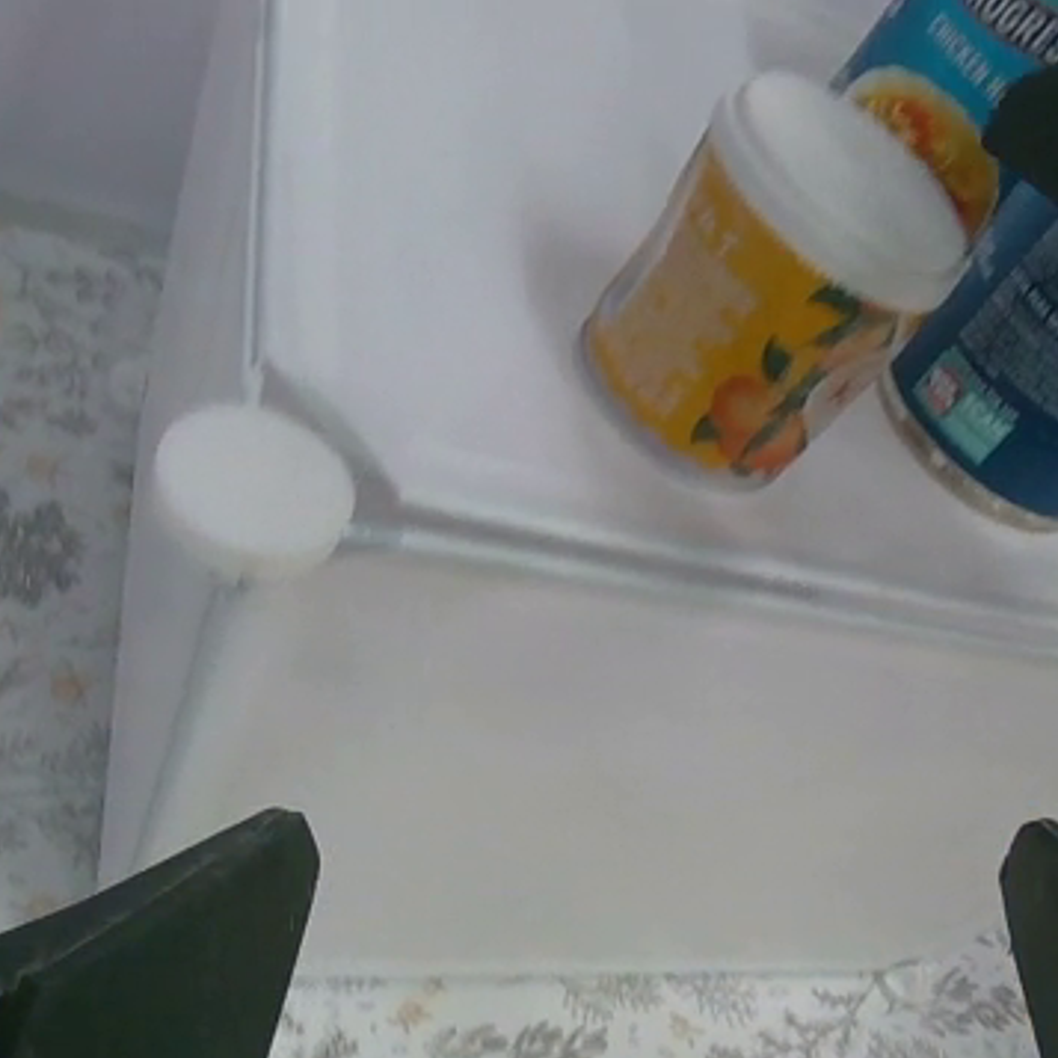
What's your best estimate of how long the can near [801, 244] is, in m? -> Roughly 0.092 metres
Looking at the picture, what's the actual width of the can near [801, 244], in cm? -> Roughly 6.2 centimetres
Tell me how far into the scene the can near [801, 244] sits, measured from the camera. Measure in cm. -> Roughly 23.6 centimetres
